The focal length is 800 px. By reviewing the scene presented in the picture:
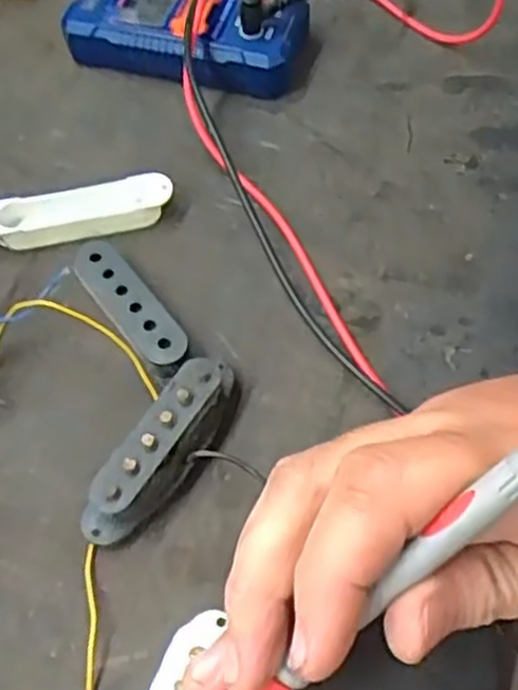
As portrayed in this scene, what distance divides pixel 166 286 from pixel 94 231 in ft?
0.142

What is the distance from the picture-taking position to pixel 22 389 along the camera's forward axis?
31.3 centimetres

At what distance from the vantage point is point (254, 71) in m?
0.373

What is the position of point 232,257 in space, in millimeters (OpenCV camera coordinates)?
(-11, -38, 340)

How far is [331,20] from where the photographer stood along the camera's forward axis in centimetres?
41.3

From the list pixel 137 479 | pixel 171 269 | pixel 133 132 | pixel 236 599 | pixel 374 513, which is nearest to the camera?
pixel 374 513

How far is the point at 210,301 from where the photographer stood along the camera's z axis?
1.078 feet

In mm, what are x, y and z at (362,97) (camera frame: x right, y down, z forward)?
(51, -122, 388)

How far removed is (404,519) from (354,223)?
18.3 centimetres

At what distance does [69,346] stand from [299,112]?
0.160 metres

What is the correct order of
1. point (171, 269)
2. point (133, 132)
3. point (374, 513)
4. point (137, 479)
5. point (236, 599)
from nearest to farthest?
point (374, 513), point (236, 599), point (137, 479), point (171, 269), point (133, 132)

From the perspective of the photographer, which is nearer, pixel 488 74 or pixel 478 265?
pixel 478 265

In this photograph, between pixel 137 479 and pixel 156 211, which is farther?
pixel 156 211

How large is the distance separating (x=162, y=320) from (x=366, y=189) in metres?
0.115

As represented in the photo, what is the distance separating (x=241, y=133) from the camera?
0.376 meters

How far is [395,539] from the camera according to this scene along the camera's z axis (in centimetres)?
19.1

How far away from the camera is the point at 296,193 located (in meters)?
0.355

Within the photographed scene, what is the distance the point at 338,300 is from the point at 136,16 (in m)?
0.177

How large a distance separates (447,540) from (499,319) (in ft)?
0.494

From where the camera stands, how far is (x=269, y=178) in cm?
36.0

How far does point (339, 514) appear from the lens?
0.634ft

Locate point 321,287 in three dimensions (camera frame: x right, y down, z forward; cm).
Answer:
(2.6, -2.4, 32.9)

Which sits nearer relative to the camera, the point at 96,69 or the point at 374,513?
the point at 374,513
